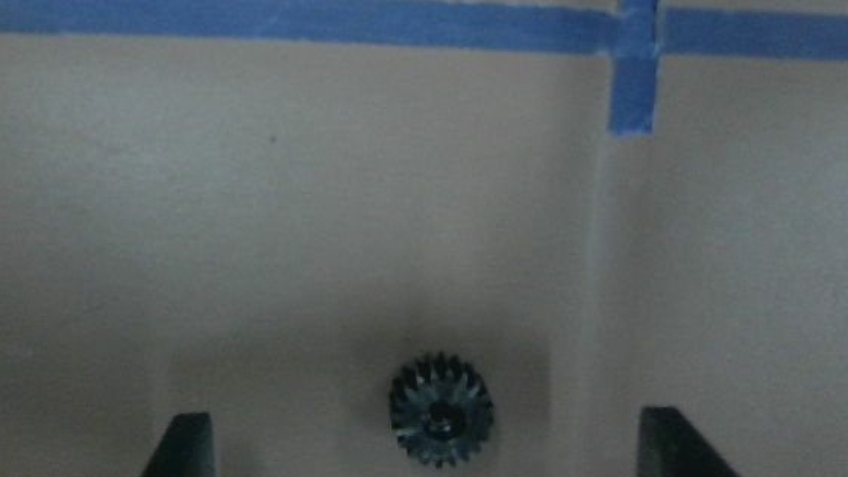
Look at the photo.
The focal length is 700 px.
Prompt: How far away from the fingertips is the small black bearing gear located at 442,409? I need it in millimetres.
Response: The gap is 8 millimetres.

